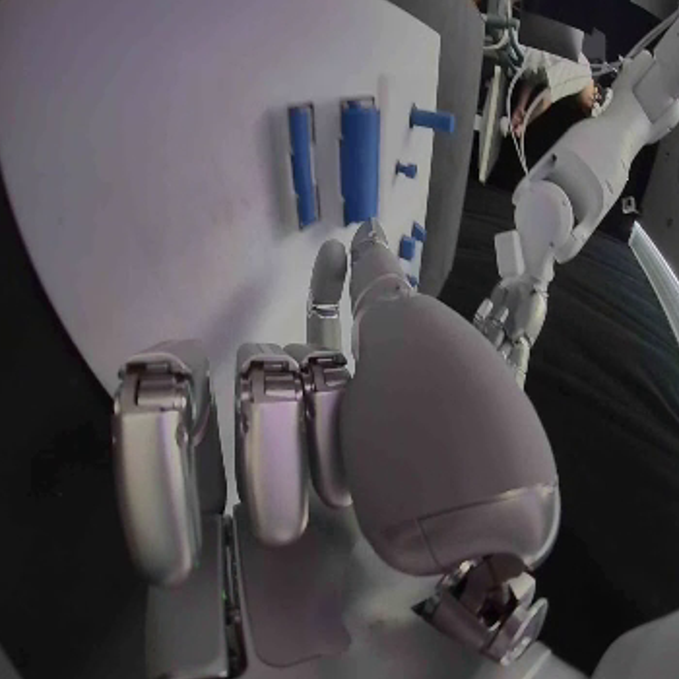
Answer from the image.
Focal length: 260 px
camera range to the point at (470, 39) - 0.325 metres
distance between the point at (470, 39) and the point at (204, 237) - 0.568 metres
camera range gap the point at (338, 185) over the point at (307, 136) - 0.045 metres
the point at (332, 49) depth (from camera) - 0.118 metres
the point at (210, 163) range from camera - 0.094 metres
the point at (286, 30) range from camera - 0.092 metres
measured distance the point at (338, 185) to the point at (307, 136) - 0.048 metres
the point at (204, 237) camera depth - 0.104 metres
